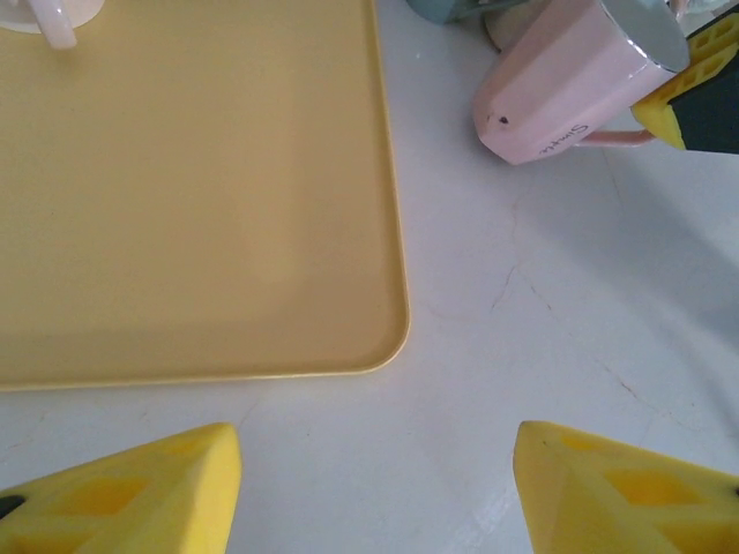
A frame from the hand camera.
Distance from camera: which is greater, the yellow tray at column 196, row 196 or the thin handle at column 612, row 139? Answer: The thin handle.
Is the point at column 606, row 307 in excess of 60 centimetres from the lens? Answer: No.
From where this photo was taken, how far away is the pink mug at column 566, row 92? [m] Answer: About 0.249 metres.
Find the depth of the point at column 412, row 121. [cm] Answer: About 32.8 centimetres.
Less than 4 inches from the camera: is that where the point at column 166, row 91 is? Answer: No.
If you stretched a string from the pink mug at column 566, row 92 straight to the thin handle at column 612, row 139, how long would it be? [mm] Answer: About 86 millimetres.
